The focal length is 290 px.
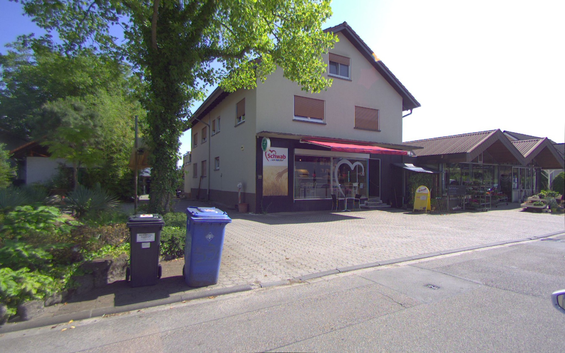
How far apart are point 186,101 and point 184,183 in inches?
997

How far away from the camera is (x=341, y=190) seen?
63.5 ft

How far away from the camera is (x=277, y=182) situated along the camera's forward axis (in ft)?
46.5

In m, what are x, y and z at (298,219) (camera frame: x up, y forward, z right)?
(-1.57, 11.60, 0.54)

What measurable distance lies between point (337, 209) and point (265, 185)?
13.3 ft

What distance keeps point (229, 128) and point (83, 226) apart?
12.9m

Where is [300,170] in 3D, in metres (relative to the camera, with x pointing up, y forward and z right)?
(0.57, 20.58, 1.14)

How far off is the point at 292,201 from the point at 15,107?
23.5m

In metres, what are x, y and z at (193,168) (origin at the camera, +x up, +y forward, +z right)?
(0.95, 26.98, -8.51)

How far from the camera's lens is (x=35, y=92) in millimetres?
22010

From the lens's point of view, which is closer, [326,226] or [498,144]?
[326,226]

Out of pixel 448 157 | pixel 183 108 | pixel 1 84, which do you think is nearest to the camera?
pixel 183 108

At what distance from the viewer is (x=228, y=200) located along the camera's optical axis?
672 inches

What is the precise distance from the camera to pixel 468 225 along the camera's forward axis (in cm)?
1077

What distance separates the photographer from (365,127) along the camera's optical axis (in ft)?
55.2

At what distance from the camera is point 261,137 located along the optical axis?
13566 millimetres

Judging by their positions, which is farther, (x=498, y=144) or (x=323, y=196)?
(x=498, y=144)

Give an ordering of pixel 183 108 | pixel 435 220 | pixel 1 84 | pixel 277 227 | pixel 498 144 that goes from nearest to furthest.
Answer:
1. pixel 183 108
2. pixel 277 227
3. pixel 435 220
4. pixel 498 144
5. pixel 1 84

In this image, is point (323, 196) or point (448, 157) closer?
point (323, 196)

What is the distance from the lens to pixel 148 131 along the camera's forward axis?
720 centimetres

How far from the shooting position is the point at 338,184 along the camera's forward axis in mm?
19248

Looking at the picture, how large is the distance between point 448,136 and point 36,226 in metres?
21.9

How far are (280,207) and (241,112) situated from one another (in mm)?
5430
